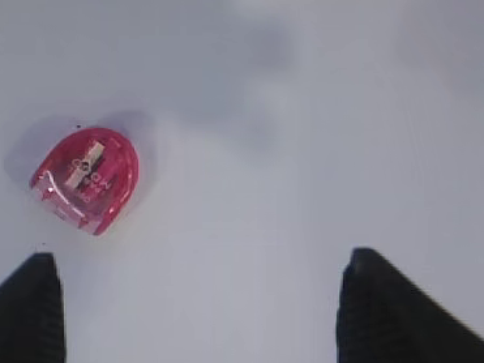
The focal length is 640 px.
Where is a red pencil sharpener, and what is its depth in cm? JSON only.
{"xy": [85, 182], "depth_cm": 25.5}
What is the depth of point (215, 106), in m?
0.27
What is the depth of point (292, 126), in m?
0.27
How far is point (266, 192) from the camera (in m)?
0.27
